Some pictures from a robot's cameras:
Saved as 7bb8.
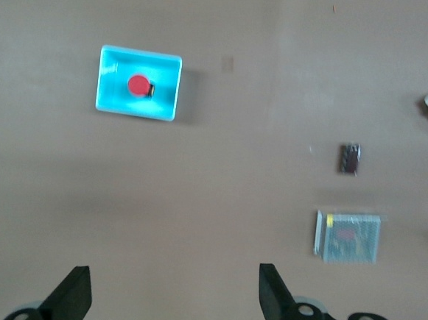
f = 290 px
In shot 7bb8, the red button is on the left.
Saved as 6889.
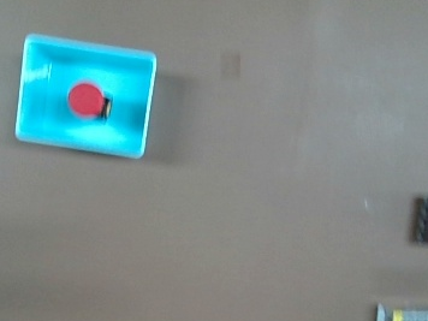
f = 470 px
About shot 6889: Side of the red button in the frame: left.
